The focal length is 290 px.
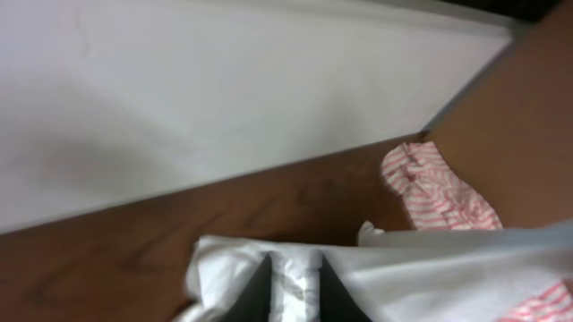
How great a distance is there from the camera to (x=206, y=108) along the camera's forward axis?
15.92 inches

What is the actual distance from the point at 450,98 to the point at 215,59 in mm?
775

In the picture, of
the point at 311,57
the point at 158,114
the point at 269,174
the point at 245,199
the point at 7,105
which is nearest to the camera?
the point at 7,105

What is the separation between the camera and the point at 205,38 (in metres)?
0.318

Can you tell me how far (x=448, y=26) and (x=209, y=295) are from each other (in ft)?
2.078

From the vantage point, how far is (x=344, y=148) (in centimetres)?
76.6

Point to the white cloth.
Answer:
(403, 277)

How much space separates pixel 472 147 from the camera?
831mm

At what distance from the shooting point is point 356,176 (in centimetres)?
72.9

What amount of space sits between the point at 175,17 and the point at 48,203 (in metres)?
0.319

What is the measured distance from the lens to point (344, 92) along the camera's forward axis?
54.6 centimetres

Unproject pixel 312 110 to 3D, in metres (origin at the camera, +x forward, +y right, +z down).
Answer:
(0.542, 0.045, -0.095)

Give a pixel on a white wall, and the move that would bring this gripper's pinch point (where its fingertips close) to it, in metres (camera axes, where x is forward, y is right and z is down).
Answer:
(225, 99), offset (0.313, -0.088, -0.120)

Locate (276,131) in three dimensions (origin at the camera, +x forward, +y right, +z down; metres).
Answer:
(0.538, -0.023, -0.055)

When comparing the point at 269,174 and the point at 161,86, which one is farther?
the point at 269,174

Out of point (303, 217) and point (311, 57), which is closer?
point (311, 57)

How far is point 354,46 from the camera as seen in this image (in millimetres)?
455

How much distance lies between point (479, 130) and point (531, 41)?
0.780ft

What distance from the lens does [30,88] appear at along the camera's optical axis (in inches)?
10.63
